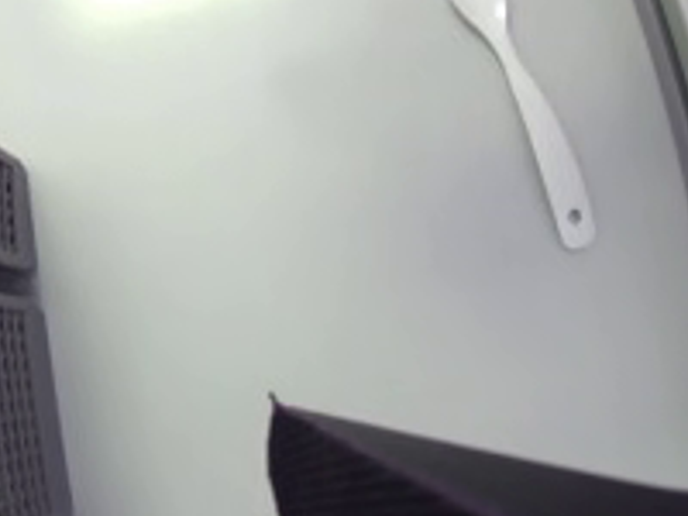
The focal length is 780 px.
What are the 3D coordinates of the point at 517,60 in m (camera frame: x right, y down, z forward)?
(0.074, -0.078, 0.306)

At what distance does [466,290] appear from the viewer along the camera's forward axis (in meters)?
0.296

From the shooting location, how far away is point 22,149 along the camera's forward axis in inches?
11.83

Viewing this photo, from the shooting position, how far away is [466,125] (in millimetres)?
303

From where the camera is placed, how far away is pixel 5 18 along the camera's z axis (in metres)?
0.308

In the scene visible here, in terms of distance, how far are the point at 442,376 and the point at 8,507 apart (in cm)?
16.1

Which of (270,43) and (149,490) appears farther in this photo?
(270,43)

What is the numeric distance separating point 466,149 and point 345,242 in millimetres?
60

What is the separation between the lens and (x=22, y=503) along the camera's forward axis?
0.780 feet

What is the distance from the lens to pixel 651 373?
29.3 cm

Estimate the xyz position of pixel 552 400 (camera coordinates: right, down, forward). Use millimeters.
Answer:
(82, 54, 291)

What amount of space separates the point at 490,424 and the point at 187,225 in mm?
140

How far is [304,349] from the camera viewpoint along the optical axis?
0.293m

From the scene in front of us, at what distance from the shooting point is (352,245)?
29.7 cm

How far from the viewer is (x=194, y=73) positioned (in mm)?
305

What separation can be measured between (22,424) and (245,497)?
0.290 ft

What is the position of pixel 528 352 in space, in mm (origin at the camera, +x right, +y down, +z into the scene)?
(72, 36, 293)

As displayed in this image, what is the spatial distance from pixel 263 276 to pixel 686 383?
0.177 metres

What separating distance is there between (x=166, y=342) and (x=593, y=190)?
178 millimetres
